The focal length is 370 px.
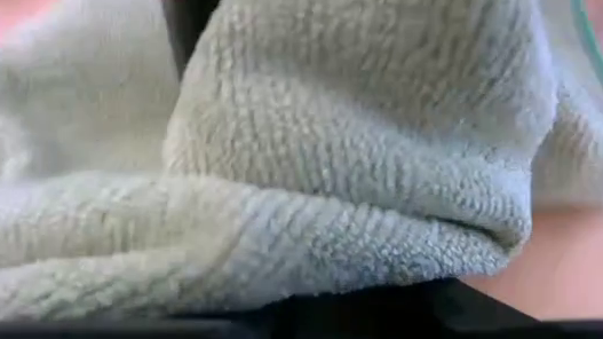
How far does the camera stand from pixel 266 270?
0.201 feet

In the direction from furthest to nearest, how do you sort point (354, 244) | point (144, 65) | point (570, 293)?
point (144, 65), point (570, 293), point (354, 244)

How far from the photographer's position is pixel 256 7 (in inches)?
2.67

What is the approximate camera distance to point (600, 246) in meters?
0.113

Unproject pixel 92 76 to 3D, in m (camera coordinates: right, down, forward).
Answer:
(-0.079, -0.035, 0.140)

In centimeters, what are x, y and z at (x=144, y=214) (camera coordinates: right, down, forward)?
(-2.9, 0.8, 6.8)

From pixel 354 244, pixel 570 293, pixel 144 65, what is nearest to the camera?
pixel 354 244

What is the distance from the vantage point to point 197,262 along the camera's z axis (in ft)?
0.198

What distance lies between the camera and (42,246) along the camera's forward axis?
0.073 meters

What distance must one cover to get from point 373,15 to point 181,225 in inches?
2.03

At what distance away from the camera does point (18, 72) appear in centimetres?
14.1

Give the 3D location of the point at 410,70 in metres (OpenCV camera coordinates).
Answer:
(0.021, -0.019, 0.072)

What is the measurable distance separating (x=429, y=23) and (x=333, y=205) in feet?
0.127

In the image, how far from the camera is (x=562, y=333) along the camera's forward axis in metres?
0.036

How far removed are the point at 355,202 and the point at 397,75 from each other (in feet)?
0.084

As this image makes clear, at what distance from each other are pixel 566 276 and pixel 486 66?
0.074 m

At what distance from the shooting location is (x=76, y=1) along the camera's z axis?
155 mm

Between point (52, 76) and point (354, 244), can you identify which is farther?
point (52, 76)

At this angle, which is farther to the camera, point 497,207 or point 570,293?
point 570,293

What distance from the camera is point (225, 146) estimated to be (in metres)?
0.071

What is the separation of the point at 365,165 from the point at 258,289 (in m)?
0.030

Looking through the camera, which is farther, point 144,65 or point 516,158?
point 144,65

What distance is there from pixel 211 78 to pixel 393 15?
36 mm
